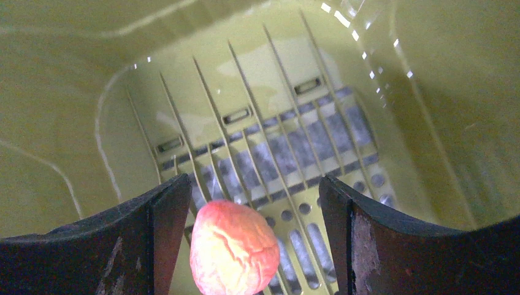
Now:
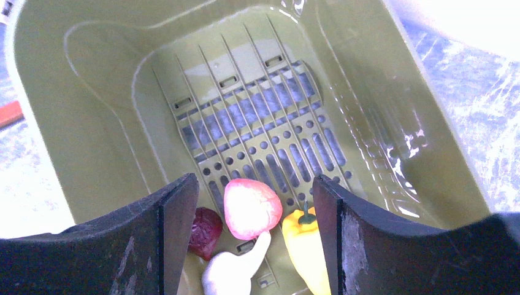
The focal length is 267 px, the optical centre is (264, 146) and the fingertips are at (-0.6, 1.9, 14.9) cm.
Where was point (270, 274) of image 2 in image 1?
out of view
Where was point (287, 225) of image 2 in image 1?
out of view
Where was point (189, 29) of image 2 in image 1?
[179, 32]
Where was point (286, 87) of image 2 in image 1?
[324, 129]
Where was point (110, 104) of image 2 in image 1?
[49, 157]
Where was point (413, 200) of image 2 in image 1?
out of view
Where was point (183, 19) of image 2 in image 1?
[167, 18]
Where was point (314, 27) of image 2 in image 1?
[378, 33]
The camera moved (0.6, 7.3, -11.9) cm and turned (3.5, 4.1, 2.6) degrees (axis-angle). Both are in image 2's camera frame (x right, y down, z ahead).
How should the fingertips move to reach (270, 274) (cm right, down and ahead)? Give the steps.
Match in image 1: out of view, so can't triangulate
Depth by eye ≈ 32.5 cm
Right of the camera ≈ 0.6 cm
Down from the camera ≈ 15.7 cm
From the fingertips = (right, down, depth) - fingertips = (0.6, 15.7, 32.5) - (-0.6, 1.9, 14.9) = (1.2, 13.8, 17.6) cm
Between the fingers? no
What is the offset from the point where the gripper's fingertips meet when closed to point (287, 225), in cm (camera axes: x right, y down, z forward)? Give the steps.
Match in image 1: out of view, so can't triangulate
Depth by eye ≈ 29.5 cm
Right of the camera = (x - centre x) · depth / focal length = (287 - 264) · 29.5 / 267 = 2.5 cm
Down from the camera = (y - centre y) · depth / focal length = (225 - 146) · 29.5 / 267 = 8.7 cm
From the fingertips = (right, down, depth) - fingertips = (2.5, 8.7, 29.5) - (-0.6, 1.9, 14.9) = (3.1, 6.8, 14.6) cm
Between the fingers? no
